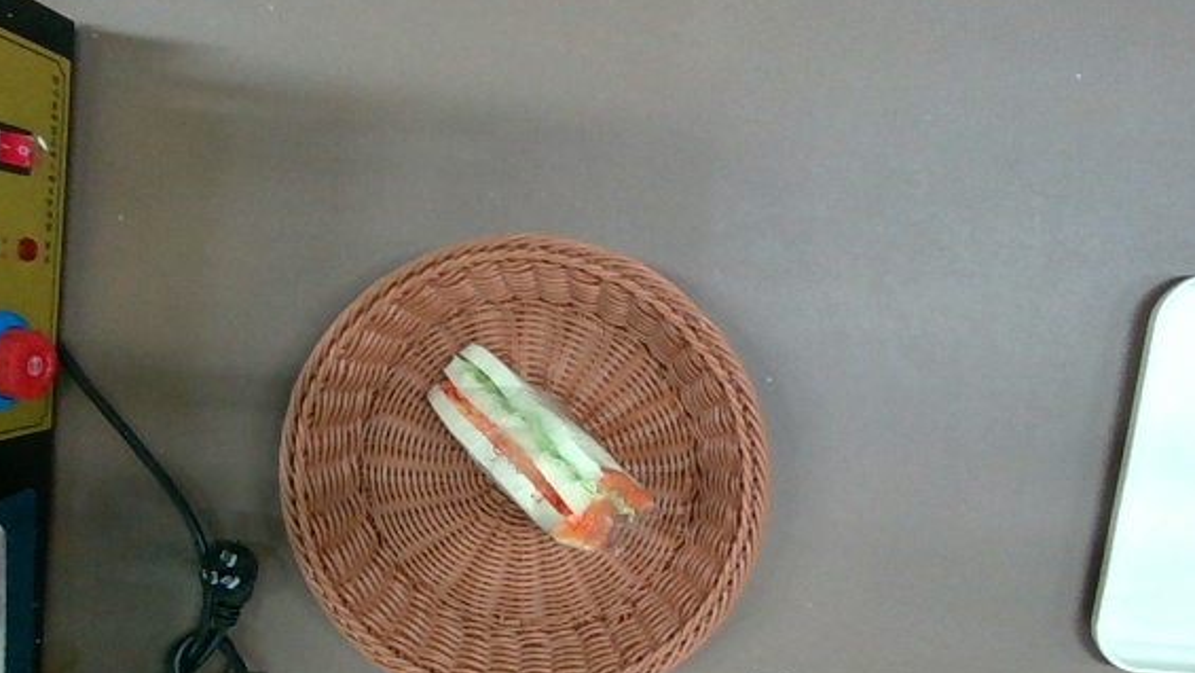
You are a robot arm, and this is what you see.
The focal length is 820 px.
I'm trying to figure out if the sandwich near 531,445 or the tray near 1189,475 is closer to the camera. Which?
The sandwich
I need the width of the sandwich near 531,445.
Approximately 0.053 meters
depth of the basket near 383,540
Approximately 0.539 meters
